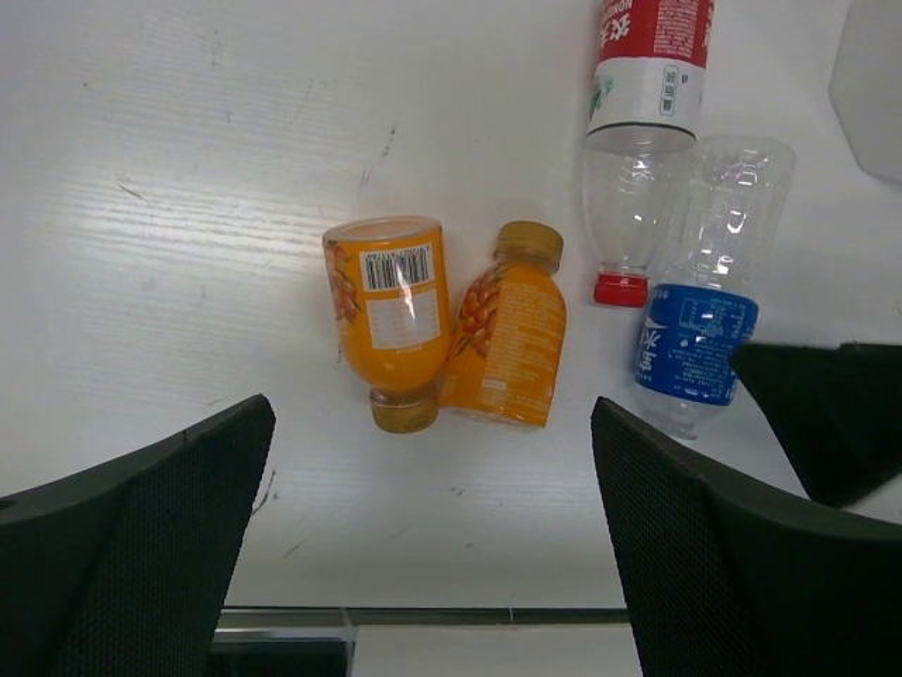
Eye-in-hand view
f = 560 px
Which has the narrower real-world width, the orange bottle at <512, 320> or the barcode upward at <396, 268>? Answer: the barcode upward
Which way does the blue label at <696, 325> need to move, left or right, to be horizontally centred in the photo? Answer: left
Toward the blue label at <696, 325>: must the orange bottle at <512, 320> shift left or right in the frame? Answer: right
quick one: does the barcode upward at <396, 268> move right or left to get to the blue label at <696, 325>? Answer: right
